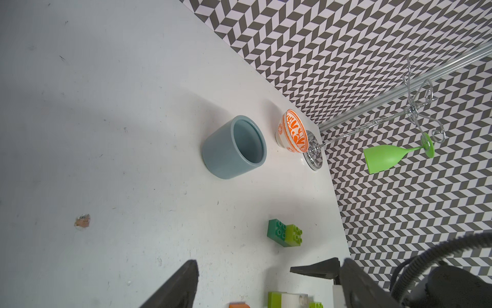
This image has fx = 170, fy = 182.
Prompt: Are the gripper fingertips closer than 0.8 m to the patterned orange-and-white bowl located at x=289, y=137? Write 1 for yes and 0 for no.
Response: 1

Prompt: From the jaws, how far left or right is the grey-blue cup?
Response: For the grey-blue cup: 0.035 m left.

Prompt: Tell me how much farther the gripper must advance to line up with the grey-blue cup.
Response: Roughly 0.154 m ahead of the tips.

